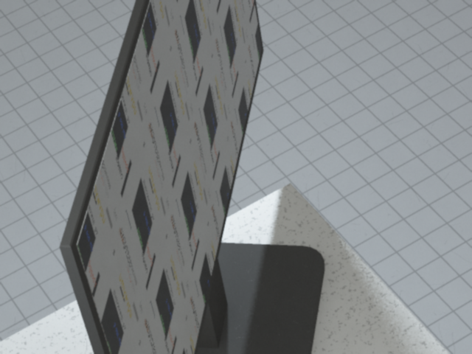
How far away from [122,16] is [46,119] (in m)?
0.291

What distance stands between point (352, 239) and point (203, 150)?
116.3 cm

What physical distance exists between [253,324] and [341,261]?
0.399ft

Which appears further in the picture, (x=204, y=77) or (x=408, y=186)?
(x=408, y=186)

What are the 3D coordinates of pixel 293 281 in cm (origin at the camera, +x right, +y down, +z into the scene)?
(5.8, 10.5, 158.7)

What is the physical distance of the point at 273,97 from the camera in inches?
109.83

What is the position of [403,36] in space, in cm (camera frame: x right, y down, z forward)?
(30.3, -25.5, 285.5)

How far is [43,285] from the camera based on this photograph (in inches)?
100.74

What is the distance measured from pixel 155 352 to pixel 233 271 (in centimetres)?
35.5

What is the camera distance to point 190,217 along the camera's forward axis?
1364 millimetres

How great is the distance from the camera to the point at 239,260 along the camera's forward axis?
5.297ft

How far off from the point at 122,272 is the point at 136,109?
4.87 inches

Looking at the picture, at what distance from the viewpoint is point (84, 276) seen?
1067 mm

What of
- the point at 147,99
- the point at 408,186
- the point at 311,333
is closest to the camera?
the point at 147,99

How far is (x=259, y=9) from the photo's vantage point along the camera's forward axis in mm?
2958

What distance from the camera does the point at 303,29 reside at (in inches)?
114.32

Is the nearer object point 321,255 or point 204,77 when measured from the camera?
point 204,77

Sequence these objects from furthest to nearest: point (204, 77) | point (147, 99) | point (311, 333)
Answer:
point (311, 333)
point (204, 77)
point (147, 99)

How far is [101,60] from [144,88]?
68.13 inches

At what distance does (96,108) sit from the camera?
2.830 meters

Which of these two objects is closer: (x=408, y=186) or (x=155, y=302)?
(x=155, y=302)

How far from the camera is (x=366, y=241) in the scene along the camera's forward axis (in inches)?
99.80

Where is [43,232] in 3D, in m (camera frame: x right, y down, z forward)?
(-0.322, 0.093, 2.639)
